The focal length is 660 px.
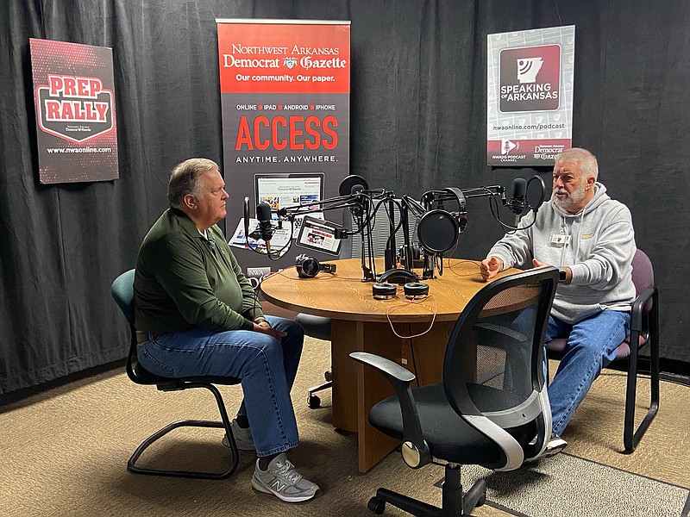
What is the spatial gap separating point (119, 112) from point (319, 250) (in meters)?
1.50

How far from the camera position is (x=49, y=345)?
11.5 ft

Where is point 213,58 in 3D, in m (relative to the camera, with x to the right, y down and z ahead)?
(-0.85, -1.30, 4.27)

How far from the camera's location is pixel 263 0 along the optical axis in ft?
14.4

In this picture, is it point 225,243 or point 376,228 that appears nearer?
point 225,243

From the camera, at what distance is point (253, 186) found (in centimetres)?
431

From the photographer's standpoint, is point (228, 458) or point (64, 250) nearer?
point (228, 458)

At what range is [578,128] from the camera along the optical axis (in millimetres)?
3857

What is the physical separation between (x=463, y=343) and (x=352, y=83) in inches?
121

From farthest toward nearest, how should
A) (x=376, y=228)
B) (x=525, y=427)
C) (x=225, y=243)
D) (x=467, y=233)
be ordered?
(x=467, y=233) > (x=376, y=228) > (x=225, y=243) > (x=525, y=427)

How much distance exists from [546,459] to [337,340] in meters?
0.99

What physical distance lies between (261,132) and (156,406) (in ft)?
6.18

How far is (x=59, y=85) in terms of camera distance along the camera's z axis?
11.3 feet

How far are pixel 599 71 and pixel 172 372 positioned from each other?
113 inches

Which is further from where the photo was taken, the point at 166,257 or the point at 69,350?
the point at 69,350

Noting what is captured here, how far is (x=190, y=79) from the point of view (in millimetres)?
4184

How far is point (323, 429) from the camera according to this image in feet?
9.91

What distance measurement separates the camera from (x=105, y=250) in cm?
378

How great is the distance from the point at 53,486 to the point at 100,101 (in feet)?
6.85

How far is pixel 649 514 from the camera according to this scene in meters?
2.28

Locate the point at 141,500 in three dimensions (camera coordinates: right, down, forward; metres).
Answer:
(-0.75, 0.89, 2.43)

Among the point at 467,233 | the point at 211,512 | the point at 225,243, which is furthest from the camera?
the point at 467,233

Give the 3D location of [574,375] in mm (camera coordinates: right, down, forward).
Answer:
(921, 468, 2645)
